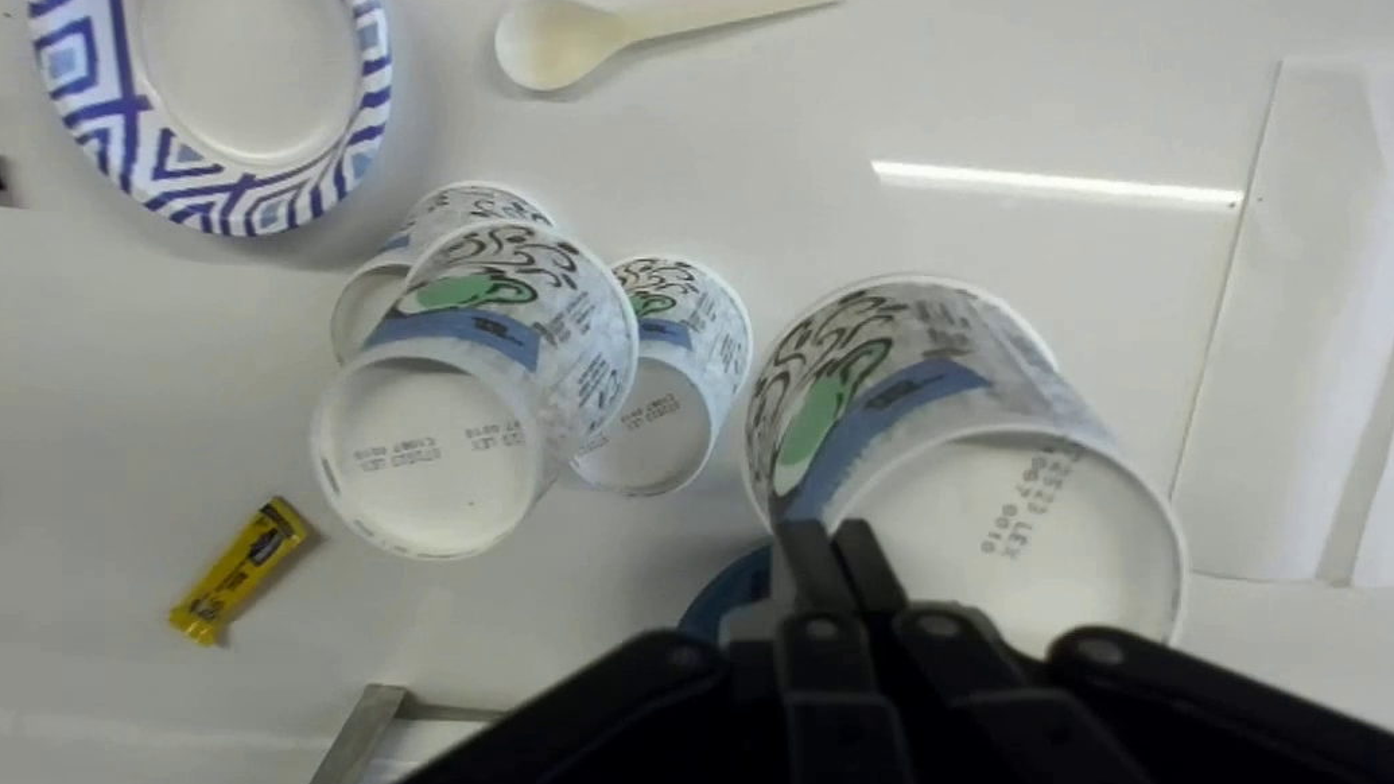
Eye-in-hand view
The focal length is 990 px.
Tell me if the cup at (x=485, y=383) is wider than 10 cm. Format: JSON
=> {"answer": false}
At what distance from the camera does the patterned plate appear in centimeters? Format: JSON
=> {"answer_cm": 44.0}
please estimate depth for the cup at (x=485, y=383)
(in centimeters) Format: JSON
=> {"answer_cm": 24.3}
